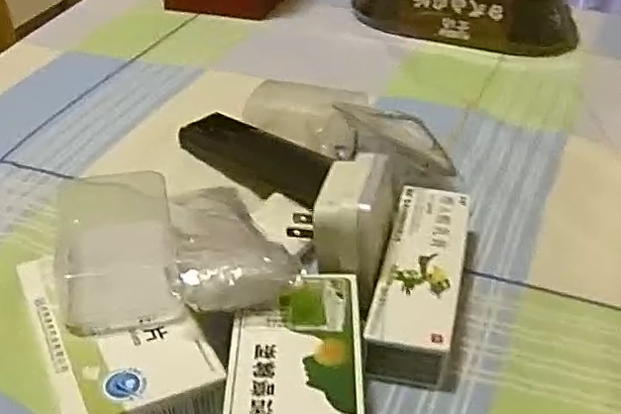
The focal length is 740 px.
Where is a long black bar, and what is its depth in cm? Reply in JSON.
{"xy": [258, 156], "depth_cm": 44.1}
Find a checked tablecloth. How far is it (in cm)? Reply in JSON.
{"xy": [110, 82], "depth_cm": 57.5}
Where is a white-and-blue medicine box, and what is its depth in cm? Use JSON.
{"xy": [140, 369], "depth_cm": 30.9}
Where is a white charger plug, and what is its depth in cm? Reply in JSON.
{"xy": [353, 211], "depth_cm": 33.1}
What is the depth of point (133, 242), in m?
0.377
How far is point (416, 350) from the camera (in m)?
0.313
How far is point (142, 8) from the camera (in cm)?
69.2
